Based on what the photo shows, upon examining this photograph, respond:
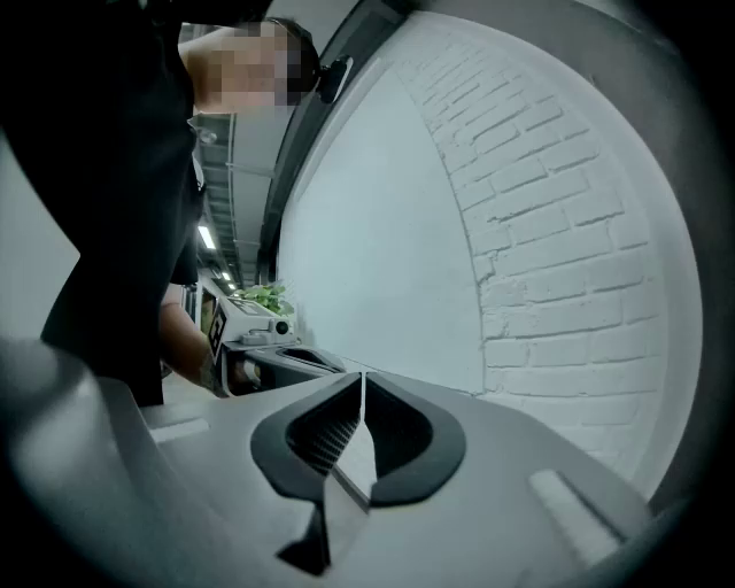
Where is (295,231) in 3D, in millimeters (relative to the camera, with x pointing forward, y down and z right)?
(1437, -532, -650)

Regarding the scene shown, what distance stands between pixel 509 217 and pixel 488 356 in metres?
0.300

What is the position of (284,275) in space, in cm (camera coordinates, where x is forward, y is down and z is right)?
(173.3, -16.9, -89.7)

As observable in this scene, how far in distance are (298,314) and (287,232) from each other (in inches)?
35.08

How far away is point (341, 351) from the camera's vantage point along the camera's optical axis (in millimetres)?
814

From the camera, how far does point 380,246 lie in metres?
0.599

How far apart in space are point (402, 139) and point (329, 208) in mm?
560

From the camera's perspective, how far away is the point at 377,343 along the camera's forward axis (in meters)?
0.614

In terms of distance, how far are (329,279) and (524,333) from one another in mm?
837

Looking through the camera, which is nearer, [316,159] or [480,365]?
[480,365]

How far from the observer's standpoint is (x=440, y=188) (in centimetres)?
41.0

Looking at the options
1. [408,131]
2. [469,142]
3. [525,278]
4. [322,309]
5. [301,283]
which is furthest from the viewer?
[301,283]

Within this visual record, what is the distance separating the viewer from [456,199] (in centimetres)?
37.9

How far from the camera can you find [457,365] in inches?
14.87

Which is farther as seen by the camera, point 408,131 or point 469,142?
point 408,131

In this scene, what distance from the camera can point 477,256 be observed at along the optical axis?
349 mm

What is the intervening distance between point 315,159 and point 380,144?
2.363ft

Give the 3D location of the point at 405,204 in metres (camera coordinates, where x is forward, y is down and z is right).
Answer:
(0.507, -0.270, 0.117)

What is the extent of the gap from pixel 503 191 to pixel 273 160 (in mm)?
1609

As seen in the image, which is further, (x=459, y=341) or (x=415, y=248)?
(x=415, y=248)

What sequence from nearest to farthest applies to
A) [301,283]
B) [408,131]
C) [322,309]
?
[408,131]
[322,309]
[301,283]

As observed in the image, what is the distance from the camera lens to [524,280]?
0.890 feet

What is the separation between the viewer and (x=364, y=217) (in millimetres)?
672
